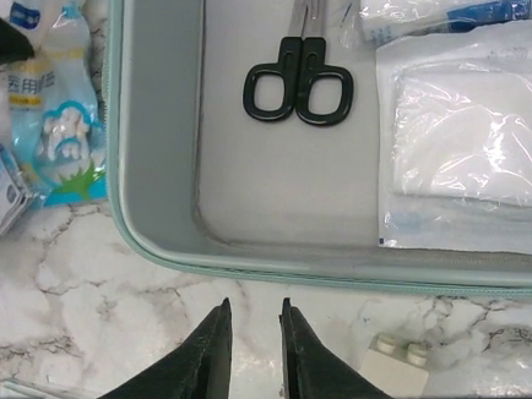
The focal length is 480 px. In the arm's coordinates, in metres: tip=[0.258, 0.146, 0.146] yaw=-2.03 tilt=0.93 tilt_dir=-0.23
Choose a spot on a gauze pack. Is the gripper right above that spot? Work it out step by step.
Gauze pack: pixel (483, 104)
Going straight down, the gripper lands at: (333, 292)
Gap right in the picture: about 0.079 m
Gap up in the picture: about 0.090 m
Picture right, in the arm's axes = (cos(yaw), sin(yaw)) = (cos(-2.03), sin(-2.03)) = (-0.443, -0.896)
Picture up, in the arm's axes = (-sin(yaw), cos(yaw)) = (0.896, -0.443)
Move = gap right * picture right + gap up * picture up = 0.079 * (-0.443, -0.896) + 0.090 * (0.896, -0.443) = (0.046, -0.111) m
Goal = tip + move = (0.258, 0.146) + (0.046, -0.111) = (0.304, 0.035) m
Length of the move = sqrt(0.046^2 + (-0.111)^2) = 0.120 m
Lined up (within 0.02 m)? 0.120 >= 0.02, so no
